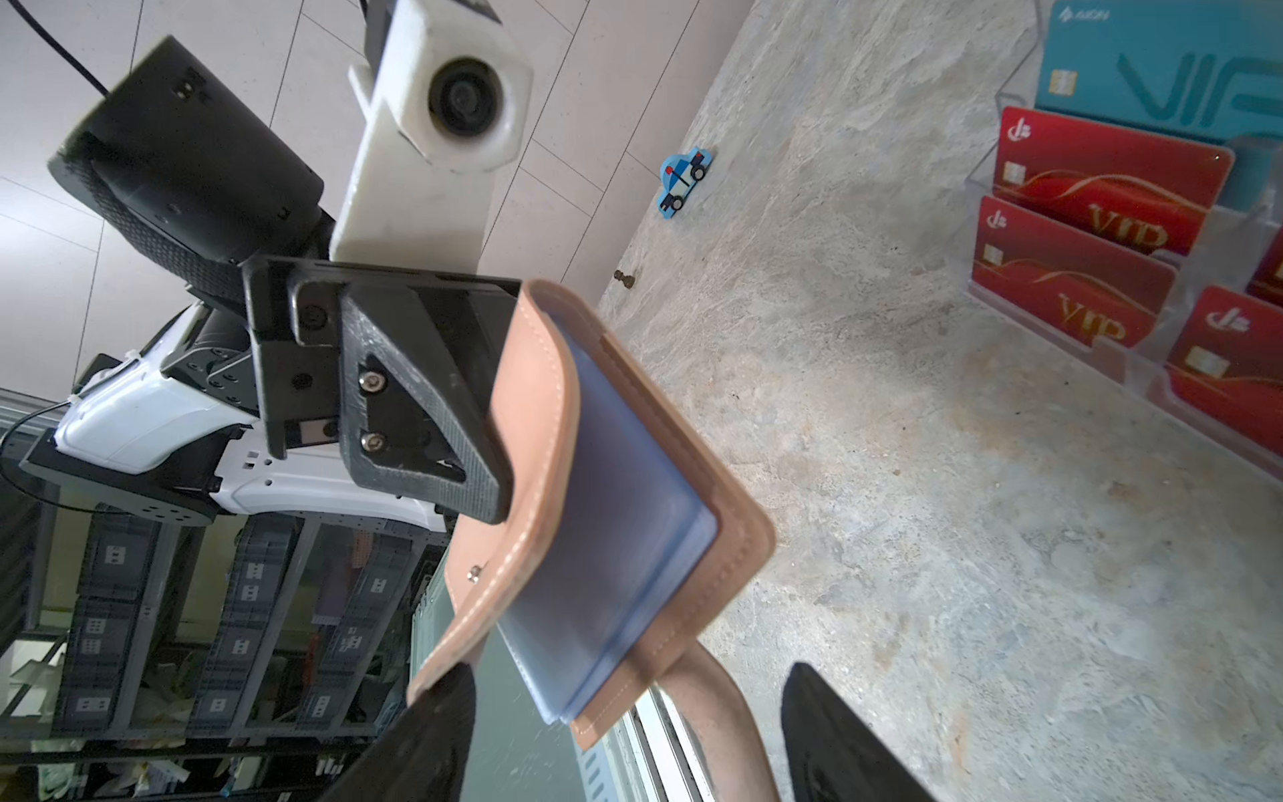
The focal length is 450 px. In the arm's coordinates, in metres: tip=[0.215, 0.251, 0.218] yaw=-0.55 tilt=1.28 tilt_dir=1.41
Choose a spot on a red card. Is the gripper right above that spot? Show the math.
Red card: pixel (1133, 185)
Where the gripper would land: (620, 690)
Offset right in the picture ≈ 0.136 m
Offset up in the picture ≈ 0.153 m
Picture right, in the arm's axes = (cos(yaw), sin(yaw)) = (cos(-0.55), sin(-0.55)) = (0.853, -0.523)
Picture up, in the arm's axes = (-sin(yaw), cos(yaw)) = (0.523, 0.853)
Move = offset right × picture right + offset up × picture up = 0.136 × (0.853, -0.523) + 0.153 × (0.523, 0.853) = (0.196, 0.059) m
Goal = tip + move = (0.215, 0.251) + (0.196, 0.059) = (0.411, 0.310) m
Length of the move = √(0.196² + 0.059²) = 0.205 m
Lined up (within 0.02 m)? 0.205 ≥ 0.02, so no
